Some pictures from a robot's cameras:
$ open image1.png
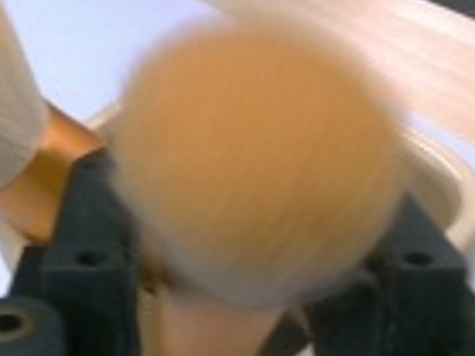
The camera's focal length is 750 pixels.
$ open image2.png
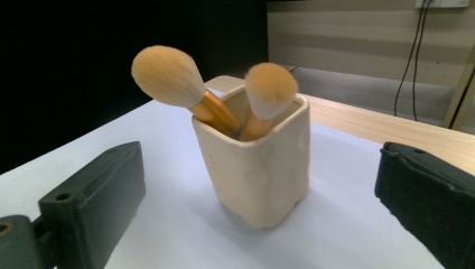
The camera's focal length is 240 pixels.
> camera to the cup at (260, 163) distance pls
That's 0.176 m.
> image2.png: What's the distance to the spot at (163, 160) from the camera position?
That's 0.343 m.
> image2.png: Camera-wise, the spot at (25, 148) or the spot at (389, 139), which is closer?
Should be the spot at (389, 139).
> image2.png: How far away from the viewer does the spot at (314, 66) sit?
The spot at (314, 66) sits about 1.477 m away.
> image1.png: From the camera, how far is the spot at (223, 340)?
It's roughly 0.098 m from the lens.
